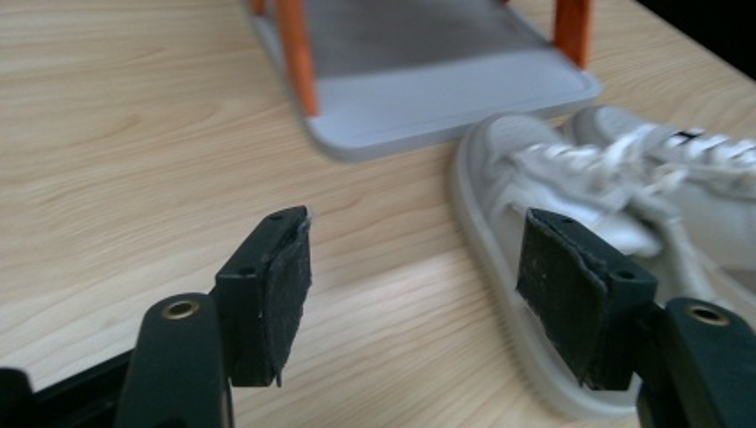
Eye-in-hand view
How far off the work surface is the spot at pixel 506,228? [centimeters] 3.2cm.
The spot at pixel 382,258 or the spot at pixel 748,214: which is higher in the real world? The spot at pixel 748,214.
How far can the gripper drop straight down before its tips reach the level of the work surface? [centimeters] 7.4cm.
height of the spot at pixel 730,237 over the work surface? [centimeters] 4.2cm.
